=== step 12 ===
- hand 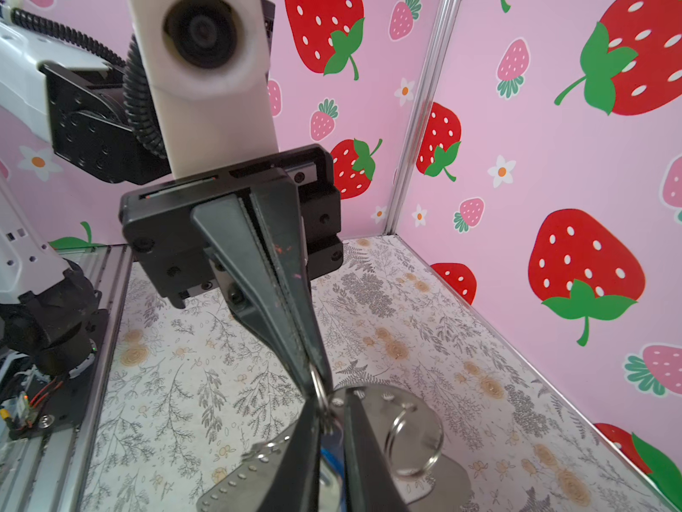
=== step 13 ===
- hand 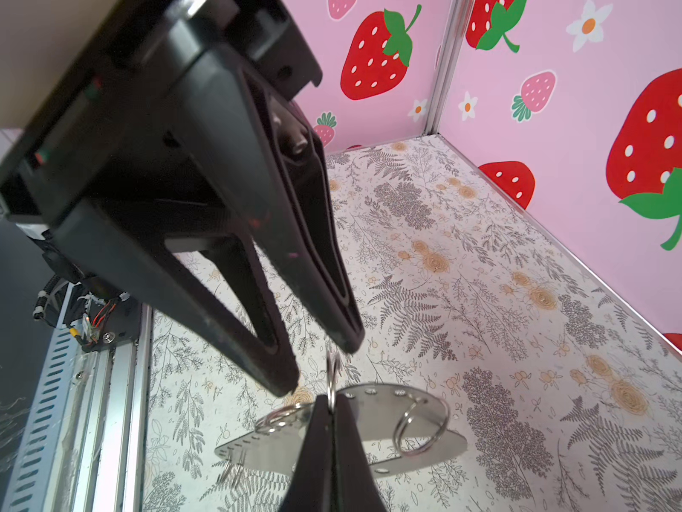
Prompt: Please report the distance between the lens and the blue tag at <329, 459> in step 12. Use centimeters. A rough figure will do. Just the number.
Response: 8

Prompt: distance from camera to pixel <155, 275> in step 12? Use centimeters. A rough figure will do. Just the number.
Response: 13

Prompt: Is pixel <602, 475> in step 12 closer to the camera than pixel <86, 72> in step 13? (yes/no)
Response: No.

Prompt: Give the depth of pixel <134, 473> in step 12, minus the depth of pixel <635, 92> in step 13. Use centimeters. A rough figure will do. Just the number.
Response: -9

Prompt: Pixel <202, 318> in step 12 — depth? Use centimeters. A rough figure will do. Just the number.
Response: 54

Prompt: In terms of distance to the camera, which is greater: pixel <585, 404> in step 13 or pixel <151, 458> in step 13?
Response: pixel <585, 404> in step 13

